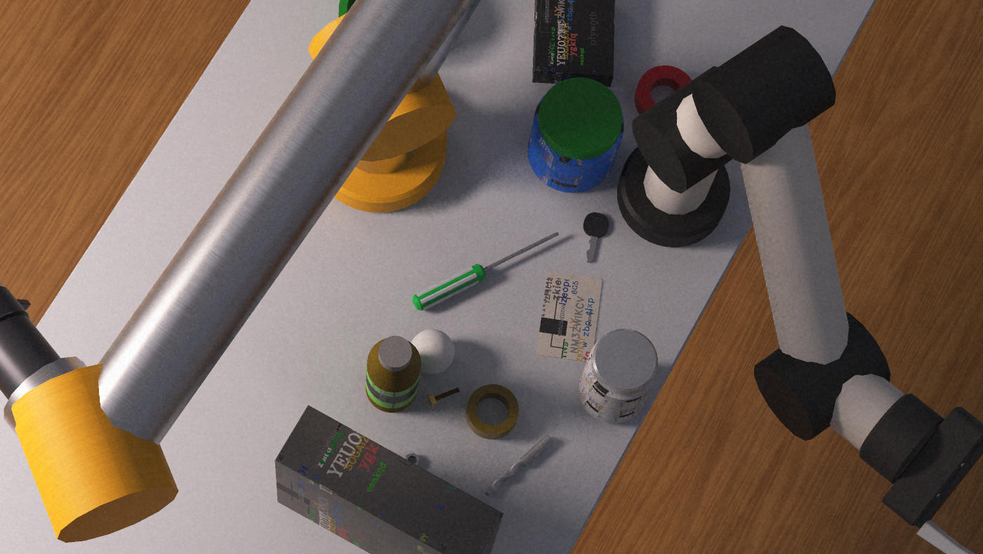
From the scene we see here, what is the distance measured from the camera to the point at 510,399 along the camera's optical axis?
2270mm

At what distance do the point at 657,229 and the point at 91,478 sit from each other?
684 millimetres

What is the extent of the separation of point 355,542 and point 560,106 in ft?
1.492

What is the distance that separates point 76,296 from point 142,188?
4.96 inches

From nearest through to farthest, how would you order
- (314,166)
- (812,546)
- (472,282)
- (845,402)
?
(314,166) < (845,402) < (472,282) < (812,546)

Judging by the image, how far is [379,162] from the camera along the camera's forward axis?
228.7cm

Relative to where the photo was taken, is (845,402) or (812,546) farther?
(812,546)

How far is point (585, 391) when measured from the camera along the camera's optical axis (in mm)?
2251

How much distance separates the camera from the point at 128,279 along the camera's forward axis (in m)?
2.302

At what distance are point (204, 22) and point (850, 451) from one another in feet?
3.565

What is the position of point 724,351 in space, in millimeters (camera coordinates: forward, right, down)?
(3301, 321, 102)

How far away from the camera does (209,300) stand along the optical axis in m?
1.892

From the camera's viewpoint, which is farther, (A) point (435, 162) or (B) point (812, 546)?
(B) point (812, 546)

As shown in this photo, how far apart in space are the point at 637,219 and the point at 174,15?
127.3 centimetres

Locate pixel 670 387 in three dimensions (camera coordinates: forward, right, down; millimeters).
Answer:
(3279, 245, 151)

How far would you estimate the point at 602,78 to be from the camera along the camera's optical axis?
2.380m

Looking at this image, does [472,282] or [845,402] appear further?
[472,282]

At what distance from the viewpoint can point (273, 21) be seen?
2.399m

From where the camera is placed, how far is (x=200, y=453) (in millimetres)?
2252

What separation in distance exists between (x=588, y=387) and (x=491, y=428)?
10.3 centimetres

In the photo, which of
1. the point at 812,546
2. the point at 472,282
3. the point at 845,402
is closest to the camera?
the point at 845,402

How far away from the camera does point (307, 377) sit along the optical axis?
2.283 meters

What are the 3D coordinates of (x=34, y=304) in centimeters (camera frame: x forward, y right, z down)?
(325.4, -62.0, 3.8)
